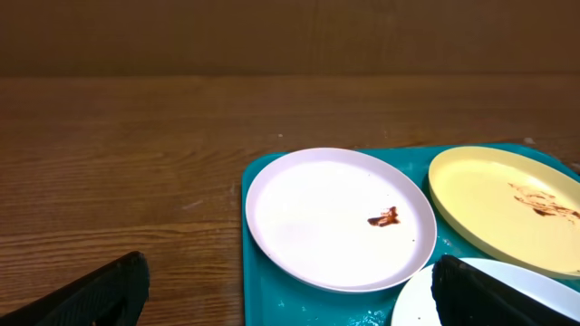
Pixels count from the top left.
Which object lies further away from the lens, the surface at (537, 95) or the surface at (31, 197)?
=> Of the pair the surface at (537, 95) and the surface at (31, 197), the one farther out is the surface at (537, 95).
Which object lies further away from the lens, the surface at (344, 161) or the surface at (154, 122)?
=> Of the pair the surface at (344, 161) and the surface at (154, 122), the one farther out is the surface at (154, 122).
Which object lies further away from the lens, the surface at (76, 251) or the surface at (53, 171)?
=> Of the pair the surface at (76, 251) and the surface at (53, 171), the one farther out is the surface at (53, 171).
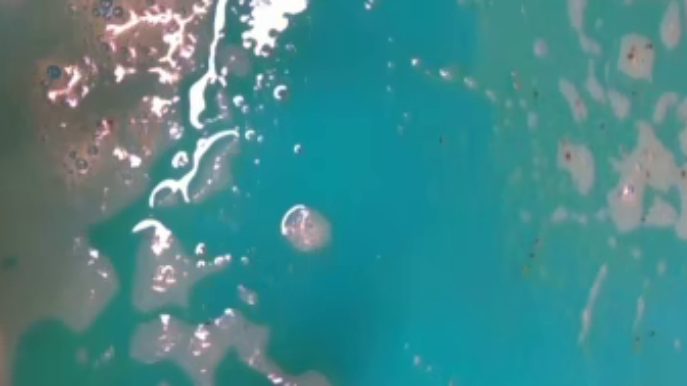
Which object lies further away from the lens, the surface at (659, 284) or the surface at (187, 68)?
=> Of the pair the surface at (659, 284) and the surface at (187, 68), the one farther out is the surface at (659, 284).
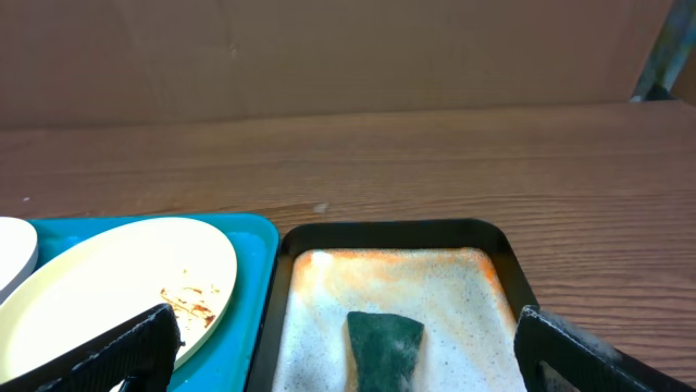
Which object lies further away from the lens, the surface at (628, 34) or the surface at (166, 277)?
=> Of the pair the surface at (628, 34) and the surface at (166, 277), the one farther out is the surface at (628, 34).
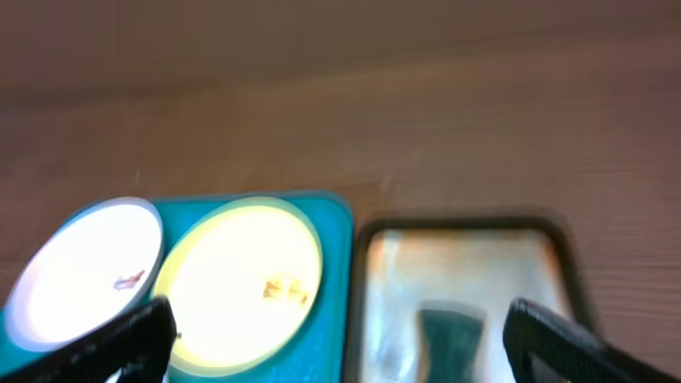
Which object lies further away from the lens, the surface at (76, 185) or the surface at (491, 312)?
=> Of the pair the surface at (76, 185) and the surface at (491, 312), the one farther out is the surface at (76, 185).
